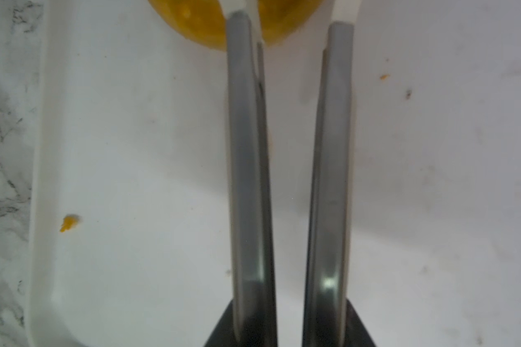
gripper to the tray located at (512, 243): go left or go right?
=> right
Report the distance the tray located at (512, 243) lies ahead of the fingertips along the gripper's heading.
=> about 2.4 centimeters
